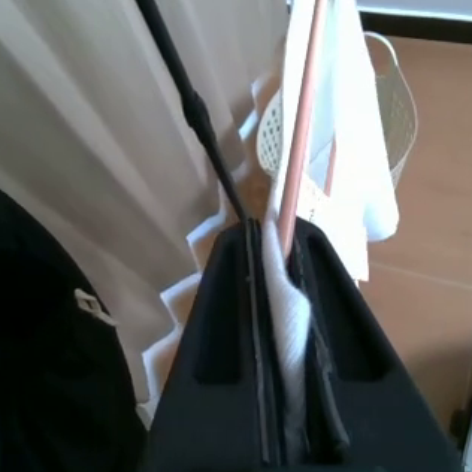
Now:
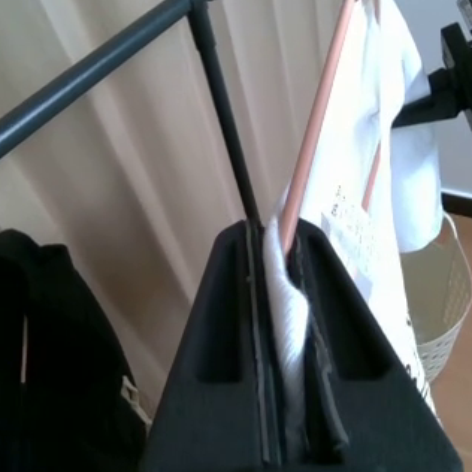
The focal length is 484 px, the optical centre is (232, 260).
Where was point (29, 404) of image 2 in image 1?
out of view
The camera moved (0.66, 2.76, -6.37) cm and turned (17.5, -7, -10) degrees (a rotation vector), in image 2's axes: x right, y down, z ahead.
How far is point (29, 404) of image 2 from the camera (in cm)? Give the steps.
Same point in image 1: out of view, so can't triangulate
Depth ≈ 38.1 cm
